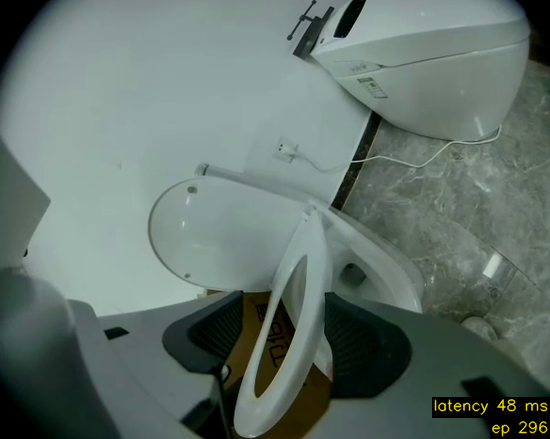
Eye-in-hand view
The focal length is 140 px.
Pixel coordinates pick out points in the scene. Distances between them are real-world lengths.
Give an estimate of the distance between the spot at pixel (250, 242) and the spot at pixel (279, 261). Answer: 13.5 centimeters
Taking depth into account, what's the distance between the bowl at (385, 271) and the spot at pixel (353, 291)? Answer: 33.9 centimeters
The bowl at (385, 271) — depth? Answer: 21.0 centimeters
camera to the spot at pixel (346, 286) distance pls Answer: 48.7 centimeters
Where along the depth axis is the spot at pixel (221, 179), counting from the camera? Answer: 31.3 centimeters
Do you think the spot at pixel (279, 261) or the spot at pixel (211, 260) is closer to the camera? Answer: the spot at pixel (211, 260)
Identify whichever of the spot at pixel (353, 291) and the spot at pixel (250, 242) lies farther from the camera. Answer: the spot at pixel (353, 291)
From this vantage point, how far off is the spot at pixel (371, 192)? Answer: 65.2 centimeters
